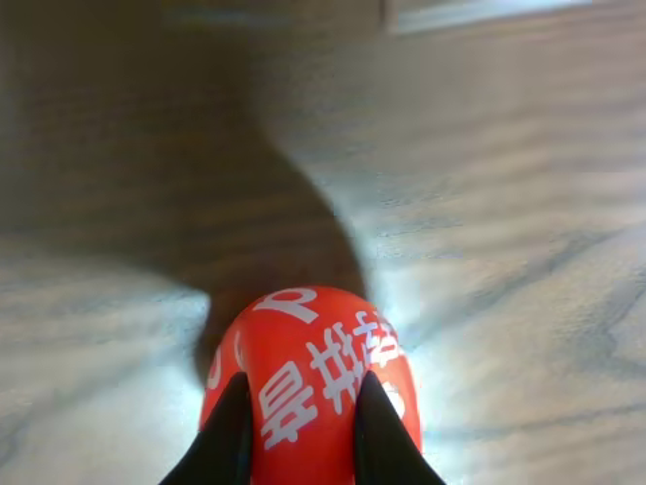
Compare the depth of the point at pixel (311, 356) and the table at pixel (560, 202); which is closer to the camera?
the point at pixel (311, 356)

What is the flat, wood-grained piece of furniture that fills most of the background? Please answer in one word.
Table

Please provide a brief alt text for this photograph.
Red object between dark gripper fingers

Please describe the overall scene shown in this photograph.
A rounded red item with white lettering and characters sits between two dark gripper fingers at the bottom of the view. Beneath it is a surface with visible wood grain, partly covered by a dark shadow. The image is somewhat blurry, and a pale edge is visible near the top.

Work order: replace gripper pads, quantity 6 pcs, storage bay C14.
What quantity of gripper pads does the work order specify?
6 pcs

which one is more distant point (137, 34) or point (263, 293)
point (263, 293)

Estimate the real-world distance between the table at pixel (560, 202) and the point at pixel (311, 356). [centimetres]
approximately 9.2cm

